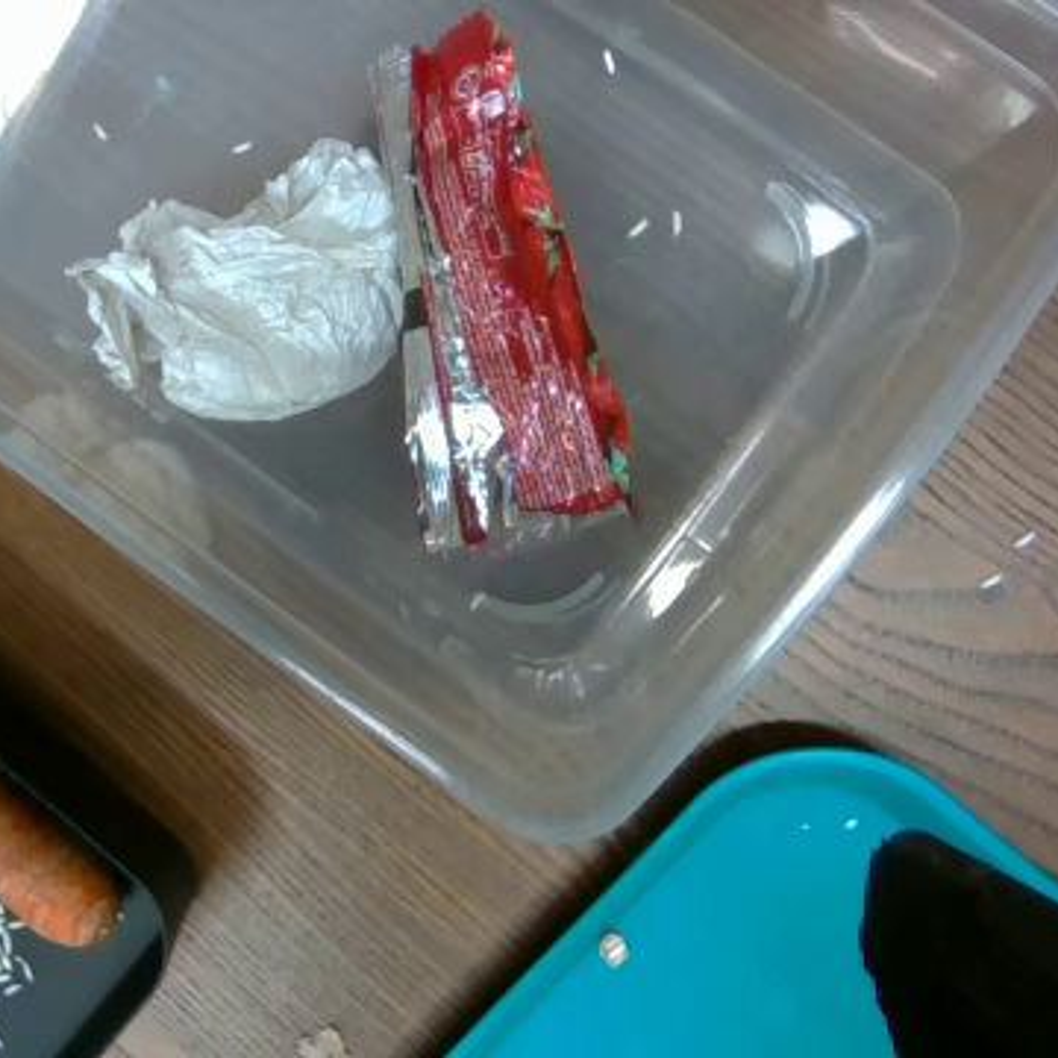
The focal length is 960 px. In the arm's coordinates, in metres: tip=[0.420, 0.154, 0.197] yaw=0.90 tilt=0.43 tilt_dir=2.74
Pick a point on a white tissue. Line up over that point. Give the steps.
White tissue: at (251, 298)
Going straight down, the gripper lands at: (488, 617)
Gap right in the picture ≈ -0.061 m
Gap up in the picture ≈ 0.088 m
Picture right, in the arm's axes = (cos(yaw), sin(yaw)) = (cos(0.90), sin(0.90)) = (0.622, 0.783)
Picture up, in the arm's axes = (-sin(yaw), cos(yaw)) = (-0.783, 0.622)
Move = gap right * picture right + gap up * picture up = -0.061 * (0.622, 0.783) + 0.088 * (-0.783, 0.622) = (-0.107, 0.007) m
Goal = tip + move = (0.420, 0.154) + (-0.107, 0.007) = (0.313, 0.161) m
Distance to move = sqrt((-0.107)^2 + 0.007^2) = 0.107 m
Lined up already (within 0.02 m)? 0.107 >= 0.02, so no
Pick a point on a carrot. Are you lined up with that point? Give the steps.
Carrot: at (36, 868)
Going straight down, the gripper lands at: (488, 617)
Gap right in the picture ≈ -0.136 m
Gap up in the picture ≈ -0.078 m
Picture right, in the arm's axes = (cos(yaw), sin(yaw)) = (cos(0.90), sin(0.90)) = (0.622, 0.783)
Picture up, in the arm's axes = (-sin(yaw), cos(yaw)) = (-0.783, 0.622)
Move = gap right * picture right + gap up * picture up = -0.136 * (0.622, 0.783) + (-0.078) * (-0.783, 0.622) = (-0.024, -0.155) m
Goal = tip + move = (0.420, 0.154) + (-0.024, -0.155) = (0.396, -0.001) m
Distance to move = sqrt((-0.024)^2 + (-0.155)^2) = 0.157 m
Lined up (within 0.02 m)? 0.157 >= 0.02, so no
